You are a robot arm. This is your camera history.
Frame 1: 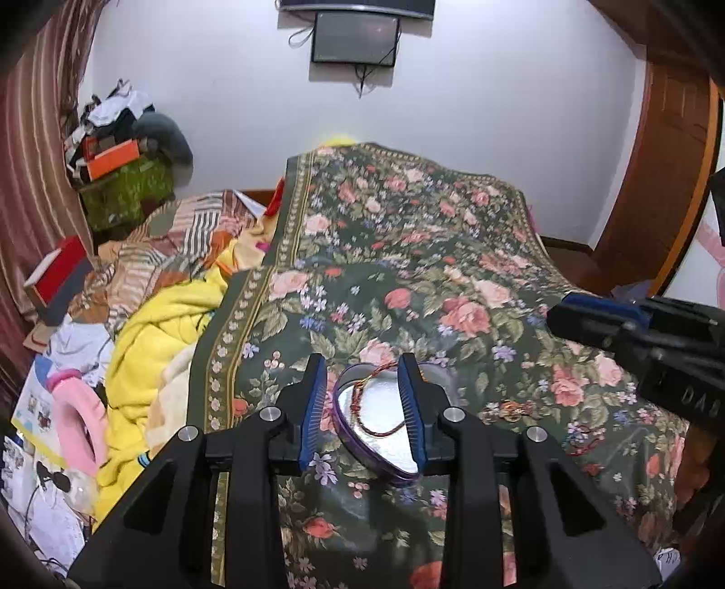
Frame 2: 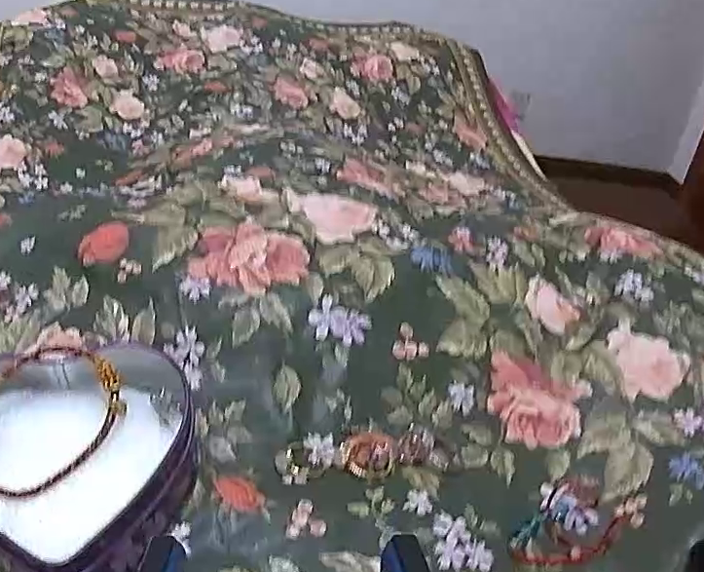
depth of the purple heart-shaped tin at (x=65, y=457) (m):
0.187
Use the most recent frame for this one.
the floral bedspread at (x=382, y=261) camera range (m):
0.311
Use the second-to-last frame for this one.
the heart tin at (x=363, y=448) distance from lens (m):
0.172
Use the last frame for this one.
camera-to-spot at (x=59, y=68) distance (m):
0.588
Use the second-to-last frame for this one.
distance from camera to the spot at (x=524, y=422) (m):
0.221
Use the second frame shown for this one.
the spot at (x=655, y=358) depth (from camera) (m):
0.288
